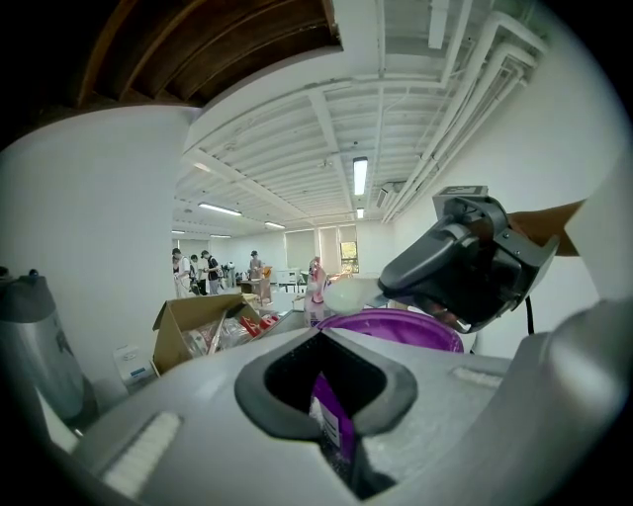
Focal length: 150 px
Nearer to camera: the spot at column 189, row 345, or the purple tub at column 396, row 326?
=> The purple tub at column 396, row 326, by the look of it.
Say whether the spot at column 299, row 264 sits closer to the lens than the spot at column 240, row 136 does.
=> no
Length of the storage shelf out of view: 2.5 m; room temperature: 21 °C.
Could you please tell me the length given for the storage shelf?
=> 2.5 m
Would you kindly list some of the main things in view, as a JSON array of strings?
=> ["cardboard box", "purple tub", "plastic packages", "ceiling lights", "ceiling pipes", "people", "black gripper"]
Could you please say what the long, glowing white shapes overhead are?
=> They are ceiling lights.
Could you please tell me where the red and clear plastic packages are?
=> In the open cardboard box
